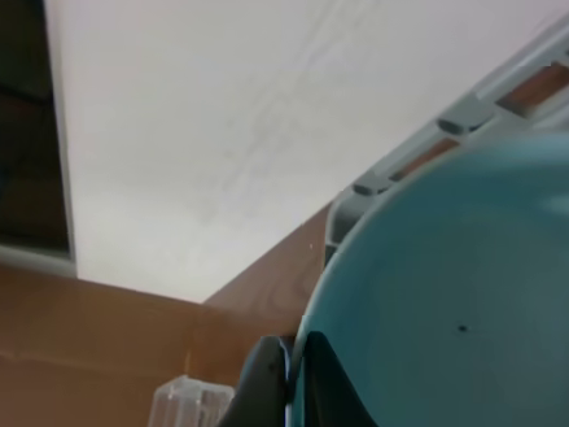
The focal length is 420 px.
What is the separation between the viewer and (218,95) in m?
0.431

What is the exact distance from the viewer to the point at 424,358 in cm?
12.3

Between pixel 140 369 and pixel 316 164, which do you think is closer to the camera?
pixel 316 164

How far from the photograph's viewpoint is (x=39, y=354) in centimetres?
107.3

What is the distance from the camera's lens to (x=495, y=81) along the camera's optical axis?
0.206 m

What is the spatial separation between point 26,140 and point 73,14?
107.0cm

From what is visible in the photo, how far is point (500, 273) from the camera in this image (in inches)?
4.89

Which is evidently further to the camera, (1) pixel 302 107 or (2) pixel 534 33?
(1) pixel 302 107

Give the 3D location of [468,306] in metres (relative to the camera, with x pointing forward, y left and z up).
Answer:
(0.124, -0.055, -0.028)

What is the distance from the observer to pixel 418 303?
0.121 meters

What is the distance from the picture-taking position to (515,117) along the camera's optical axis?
222 millimetres

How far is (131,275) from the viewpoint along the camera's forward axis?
3.560 ft

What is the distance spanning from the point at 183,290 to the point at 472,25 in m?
0.985

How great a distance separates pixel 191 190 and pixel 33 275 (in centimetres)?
76.9

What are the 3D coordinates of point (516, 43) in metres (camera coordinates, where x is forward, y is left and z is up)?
(0.327, -0.185, 0.135)

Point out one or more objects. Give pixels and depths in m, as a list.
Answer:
- pale blue bowl (510, 295): 0.125 m

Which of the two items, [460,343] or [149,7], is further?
[149,7]

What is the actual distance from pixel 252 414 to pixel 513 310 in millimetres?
96
